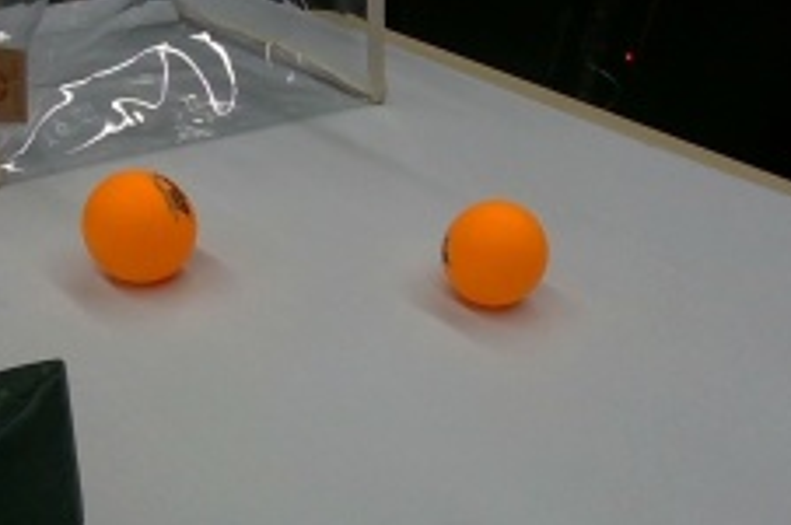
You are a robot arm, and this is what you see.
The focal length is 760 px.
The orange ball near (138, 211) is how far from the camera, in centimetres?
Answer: 25.9 cm
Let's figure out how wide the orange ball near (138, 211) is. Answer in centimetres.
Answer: 3.9 cm
